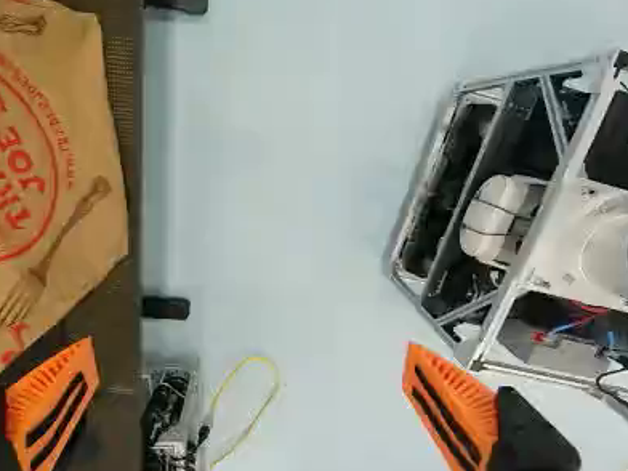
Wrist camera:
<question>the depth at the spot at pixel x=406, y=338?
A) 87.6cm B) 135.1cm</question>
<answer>B</answer>
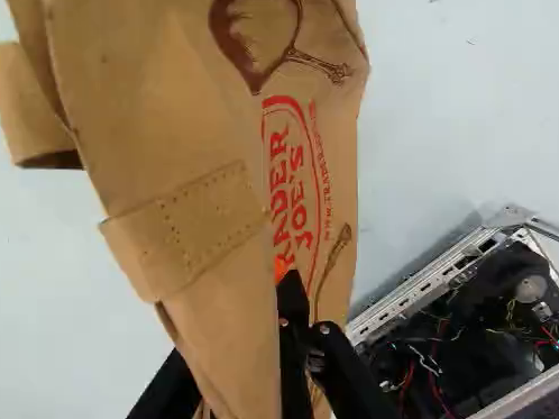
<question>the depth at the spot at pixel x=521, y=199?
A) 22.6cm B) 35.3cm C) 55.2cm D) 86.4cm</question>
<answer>C</answer>
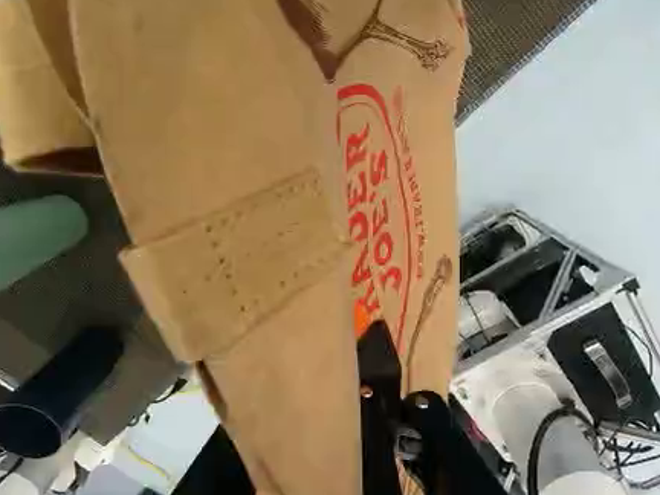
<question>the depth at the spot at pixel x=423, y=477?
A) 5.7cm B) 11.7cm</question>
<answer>B</answer>
